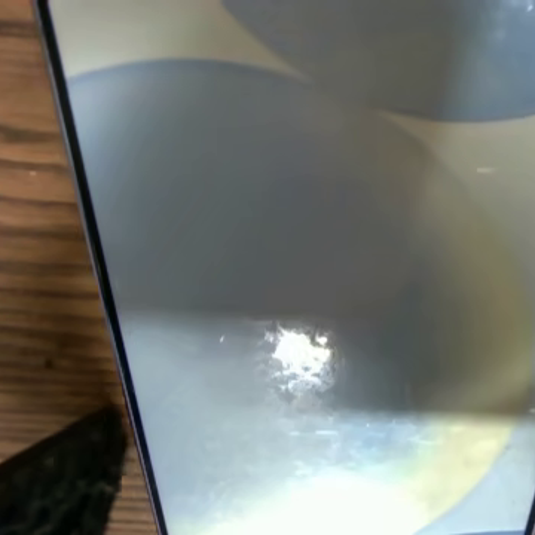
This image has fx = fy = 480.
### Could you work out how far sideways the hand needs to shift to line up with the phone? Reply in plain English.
Roughly 0.3 cm to the right.

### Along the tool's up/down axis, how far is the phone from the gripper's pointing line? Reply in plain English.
5.6 cm up.

